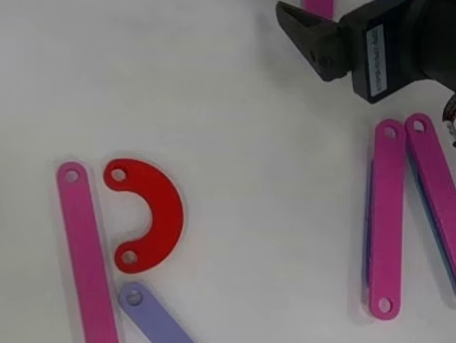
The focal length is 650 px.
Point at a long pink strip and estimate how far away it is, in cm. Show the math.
Pixel: (390, 133)
Endpoints: (383, 319), (390, 120)
Apparent size = √((390 - 383)² + (319 - 120)²) = 199 px
Real size ≈ 13.1 cm
Depth = focal length · real size / apparent size = 650 · 13.1 / 199 = 42.8 cm
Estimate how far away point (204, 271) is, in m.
0.392
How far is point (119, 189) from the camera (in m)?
0.389
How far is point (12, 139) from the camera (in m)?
0.385
